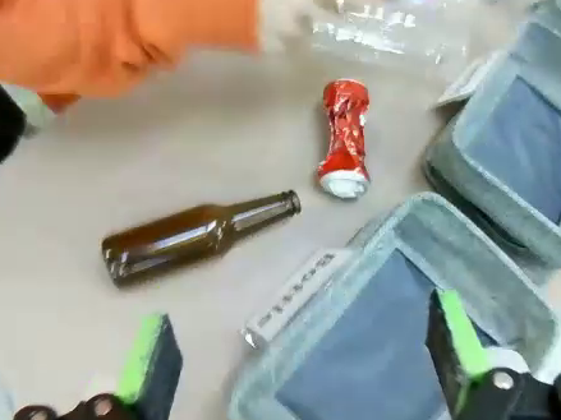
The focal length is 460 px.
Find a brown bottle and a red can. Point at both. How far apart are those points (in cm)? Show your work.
Brown bottle: at (196, 234), depth ≈ 41.9 cm
Red can: at (343, 174), depth ≈ 46.3 cm
Gap in the image plane ≈ 15.1 cm
Depth gap = 46.3 - 41.9 = 4.4 cm
Distance = sqrt(gap in the image plane^2 + depth gap^2) = sqrt(15.1^2 + 4.4^2) = 15.7 cm
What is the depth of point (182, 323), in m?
0.433
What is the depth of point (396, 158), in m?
0.535
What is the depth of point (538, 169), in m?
0.559
